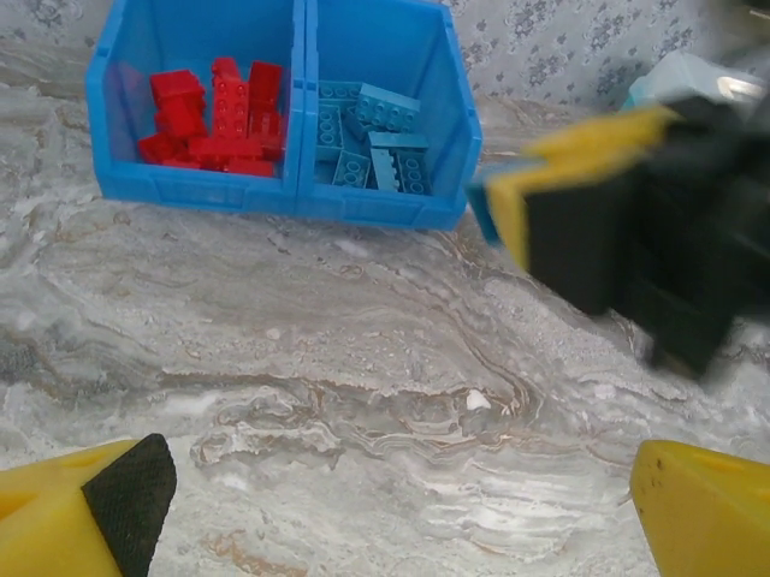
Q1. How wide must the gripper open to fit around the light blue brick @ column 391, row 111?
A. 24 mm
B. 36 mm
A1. B

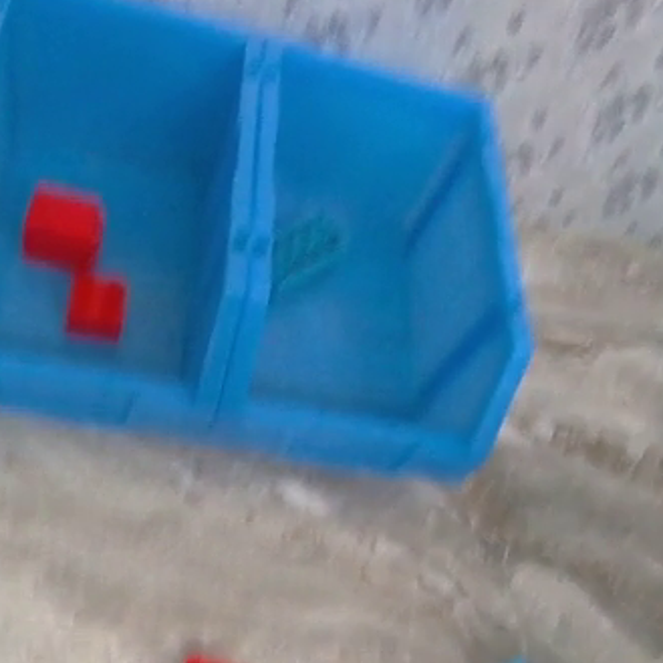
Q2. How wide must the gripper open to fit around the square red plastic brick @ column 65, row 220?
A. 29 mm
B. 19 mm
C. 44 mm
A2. C

